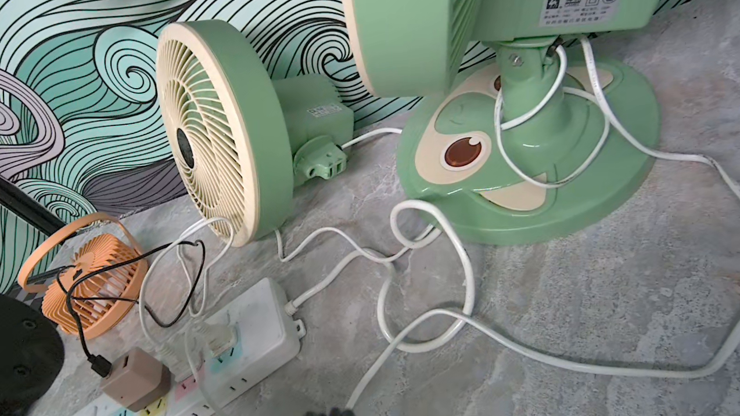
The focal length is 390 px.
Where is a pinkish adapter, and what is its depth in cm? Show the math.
Location: (133, 377)
Edges: (112, 364), (161, 397)
Size in the image = sqrt((161 - 112)**2 + (397 - 364)**2) = 59 px
Real size ~ 5.3 cm
Depth = focal length * real size / size in the image = 390 * 5.3 / 59 = 35.0 cm
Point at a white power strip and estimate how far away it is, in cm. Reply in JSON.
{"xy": [170, 409], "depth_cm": 35.7}
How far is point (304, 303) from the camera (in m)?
0.408
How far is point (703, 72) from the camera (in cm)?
33.6
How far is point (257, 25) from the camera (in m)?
0.487
